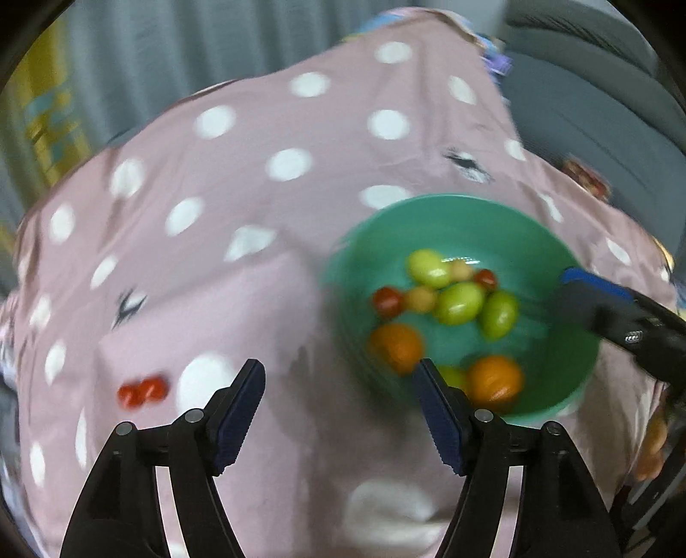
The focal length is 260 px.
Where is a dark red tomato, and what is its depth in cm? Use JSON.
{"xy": [386, 301], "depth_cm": 22.3}
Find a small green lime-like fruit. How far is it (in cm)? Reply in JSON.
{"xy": [498, 316], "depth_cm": 19.5}
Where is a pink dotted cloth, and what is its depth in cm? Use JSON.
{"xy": [196, 237], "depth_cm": 34.7}
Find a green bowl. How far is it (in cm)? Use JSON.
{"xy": [556, 355], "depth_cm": 15.9}
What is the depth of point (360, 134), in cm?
41.9
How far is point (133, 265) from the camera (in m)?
0.33
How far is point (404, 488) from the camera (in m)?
0.12
